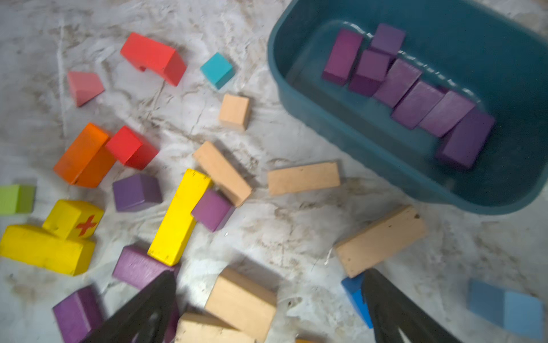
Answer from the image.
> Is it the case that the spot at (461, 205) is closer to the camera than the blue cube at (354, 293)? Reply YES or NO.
YES
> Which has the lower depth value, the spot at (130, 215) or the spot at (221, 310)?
Between the spot at (130, 215) and the spot at (221, 310), the lens is nearest to the spot at (221, 310).
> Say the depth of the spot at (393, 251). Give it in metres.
The camera is separated from the spot at (393, 251) by 0.185 m.
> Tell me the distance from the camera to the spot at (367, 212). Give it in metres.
The camera is separated from the spot at (367, 212) by 0.207 m.
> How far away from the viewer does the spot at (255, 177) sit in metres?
The camera sees the spot at (255, 177) at a depth of 0.218 m.
